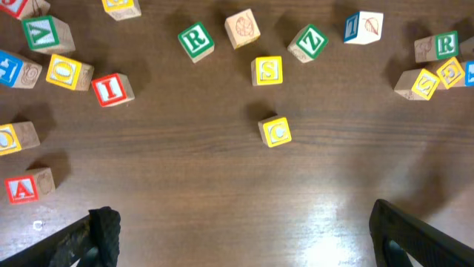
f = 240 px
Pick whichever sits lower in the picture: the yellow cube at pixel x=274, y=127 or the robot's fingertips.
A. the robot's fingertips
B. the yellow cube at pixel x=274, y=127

A

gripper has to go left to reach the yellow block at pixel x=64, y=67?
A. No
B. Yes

B

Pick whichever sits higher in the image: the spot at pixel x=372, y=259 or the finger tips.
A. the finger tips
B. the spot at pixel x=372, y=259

A

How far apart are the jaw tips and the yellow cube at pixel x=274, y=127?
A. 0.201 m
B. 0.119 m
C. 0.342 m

A

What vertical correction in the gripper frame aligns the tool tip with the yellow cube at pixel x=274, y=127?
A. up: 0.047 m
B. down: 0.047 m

B

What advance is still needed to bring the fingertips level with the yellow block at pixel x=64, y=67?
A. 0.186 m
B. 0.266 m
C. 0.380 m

A

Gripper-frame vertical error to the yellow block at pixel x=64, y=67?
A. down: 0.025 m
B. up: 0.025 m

B

